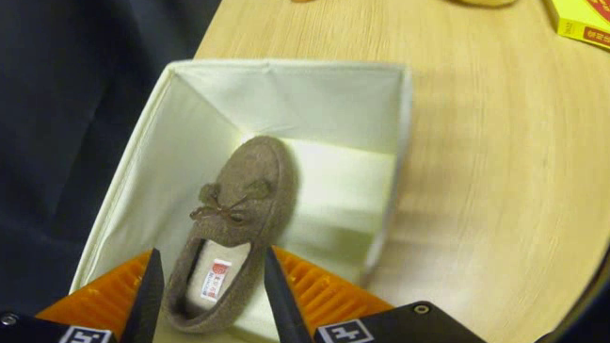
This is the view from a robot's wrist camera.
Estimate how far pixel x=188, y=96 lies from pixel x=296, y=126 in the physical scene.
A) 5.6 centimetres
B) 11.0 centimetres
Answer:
B)
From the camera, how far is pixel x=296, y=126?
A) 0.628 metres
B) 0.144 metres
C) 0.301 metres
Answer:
C)
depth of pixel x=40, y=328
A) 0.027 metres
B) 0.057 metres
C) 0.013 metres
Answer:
B)
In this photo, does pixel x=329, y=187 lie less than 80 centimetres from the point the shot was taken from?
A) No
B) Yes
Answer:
B)
